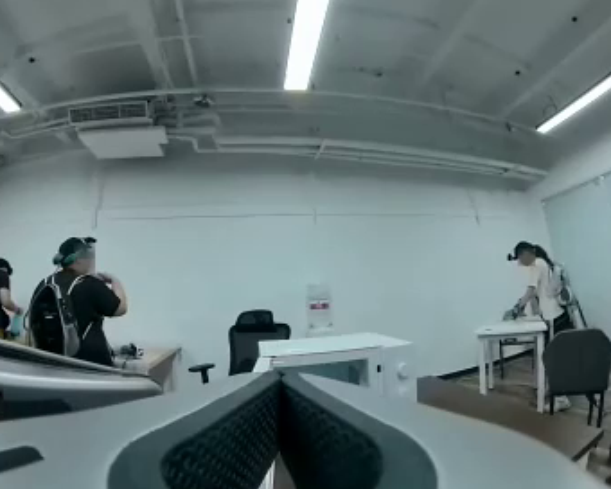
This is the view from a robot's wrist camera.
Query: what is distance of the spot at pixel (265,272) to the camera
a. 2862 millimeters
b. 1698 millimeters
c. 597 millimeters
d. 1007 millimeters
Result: a
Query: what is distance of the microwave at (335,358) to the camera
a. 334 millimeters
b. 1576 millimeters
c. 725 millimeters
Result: c
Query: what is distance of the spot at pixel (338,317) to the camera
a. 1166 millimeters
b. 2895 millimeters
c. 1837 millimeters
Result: b
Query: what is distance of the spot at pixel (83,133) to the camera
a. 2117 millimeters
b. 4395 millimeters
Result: a
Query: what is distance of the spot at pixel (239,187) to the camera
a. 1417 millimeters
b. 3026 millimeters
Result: b
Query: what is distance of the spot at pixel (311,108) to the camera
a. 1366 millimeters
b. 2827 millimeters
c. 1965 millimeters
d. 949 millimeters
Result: b
